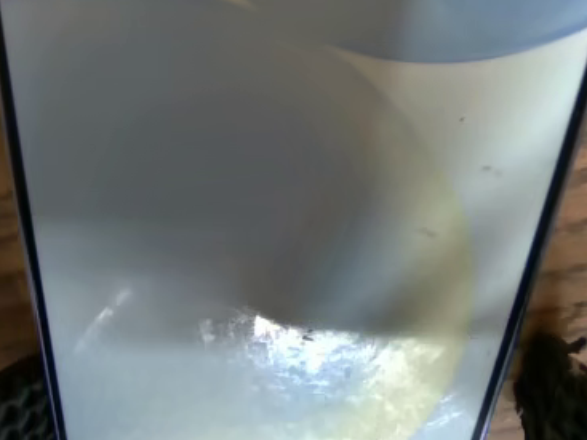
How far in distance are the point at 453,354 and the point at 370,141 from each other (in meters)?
0.043

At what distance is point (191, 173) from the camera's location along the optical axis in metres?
0.075

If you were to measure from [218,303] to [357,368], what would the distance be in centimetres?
2.8

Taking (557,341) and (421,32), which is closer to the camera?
(421,32)

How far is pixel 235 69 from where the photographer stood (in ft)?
0.224

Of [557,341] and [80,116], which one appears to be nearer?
[80,116]

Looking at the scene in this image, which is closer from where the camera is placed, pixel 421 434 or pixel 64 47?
pixel 64 47

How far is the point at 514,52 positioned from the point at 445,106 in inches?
0.43

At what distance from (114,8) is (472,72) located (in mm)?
48

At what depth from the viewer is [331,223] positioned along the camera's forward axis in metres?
0.079

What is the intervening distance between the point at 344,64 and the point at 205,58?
1.8cm

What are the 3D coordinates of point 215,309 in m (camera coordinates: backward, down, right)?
(-0.086, 0.015, -0.013)

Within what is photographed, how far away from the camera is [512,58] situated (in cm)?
6.9

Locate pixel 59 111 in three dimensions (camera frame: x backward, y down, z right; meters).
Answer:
(-0.070, -0.015, -0.032)

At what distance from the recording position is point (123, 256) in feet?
0.264

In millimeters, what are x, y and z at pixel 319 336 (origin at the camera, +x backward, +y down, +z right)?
(-89, 20, 4)

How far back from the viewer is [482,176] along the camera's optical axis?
77mm

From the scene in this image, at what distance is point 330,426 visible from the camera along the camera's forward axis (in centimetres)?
9.8

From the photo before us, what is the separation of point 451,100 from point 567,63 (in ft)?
0.052

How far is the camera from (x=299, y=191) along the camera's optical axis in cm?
7.7

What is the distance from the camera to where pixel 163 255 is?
3.17 inches
